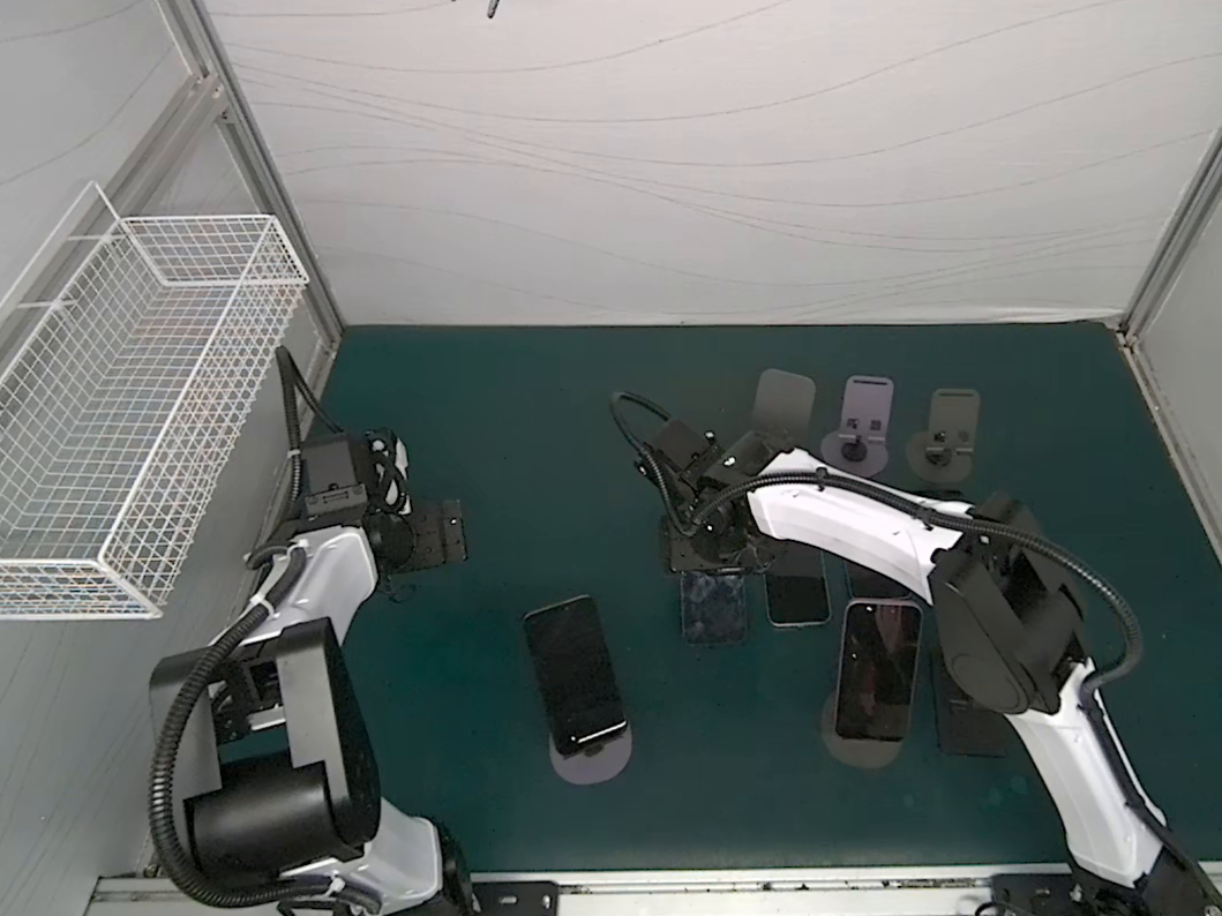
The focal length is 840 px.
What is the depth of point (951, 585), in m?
0.544
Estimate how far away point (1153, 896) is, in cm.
64.9
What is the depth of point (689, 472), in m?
0.770
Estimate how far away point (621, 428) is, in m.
0.795
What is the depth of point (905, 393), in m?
1.025
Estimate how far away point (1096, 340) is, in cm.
125.6
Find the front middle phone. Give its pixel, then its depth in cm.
(877, 701), 79.6 cm
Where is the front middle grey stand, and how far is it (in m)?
(854, 751), 0.855 m
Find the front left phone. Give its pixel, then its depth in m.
(583, 696), 0.788 m
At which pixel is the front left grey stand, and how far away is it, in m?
(611, 758), 0.849 m
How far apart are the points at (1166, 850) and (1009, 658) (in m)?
0.257
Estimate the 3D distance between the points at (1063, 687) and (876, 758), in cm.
31.7
